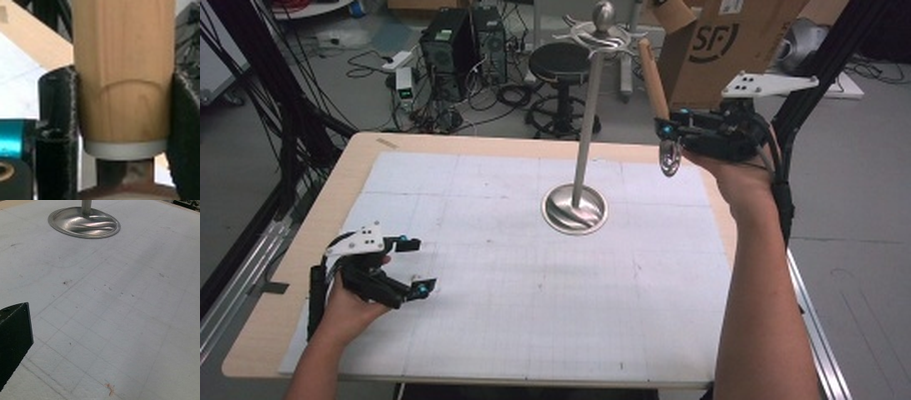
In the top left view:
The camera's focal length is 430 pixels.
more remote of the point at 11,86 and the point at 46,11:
The point at 46,11.
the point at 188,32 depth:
191.4 cm.
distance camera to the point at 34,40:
70.7 cm.
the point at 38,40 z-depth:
70.8 cm.
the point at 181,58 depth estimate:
180.7 cm.
